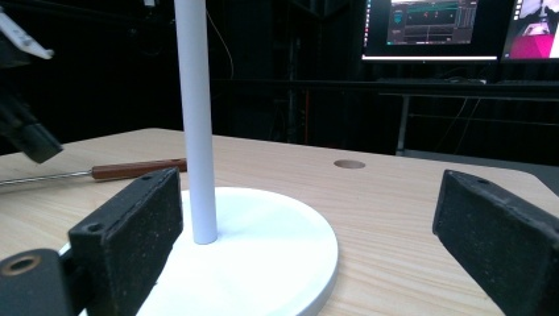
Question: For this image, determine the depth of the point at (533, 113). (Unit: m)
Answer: around 1.346 metres

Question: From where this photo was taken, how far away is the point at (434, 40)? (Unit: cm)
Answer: around 71.0 centimetres

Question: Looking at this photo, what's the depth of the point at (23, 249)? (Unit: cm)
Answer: around 23.5 centimetres

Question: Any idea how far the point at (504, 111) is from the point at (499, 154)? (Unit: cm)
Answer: around 21.9 centimetres

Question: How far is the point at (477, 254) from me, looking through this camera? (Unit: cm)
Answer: around 7.8 centimetres

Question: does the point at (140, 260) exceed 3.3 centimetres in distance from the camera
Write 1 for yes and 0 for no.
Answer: 1

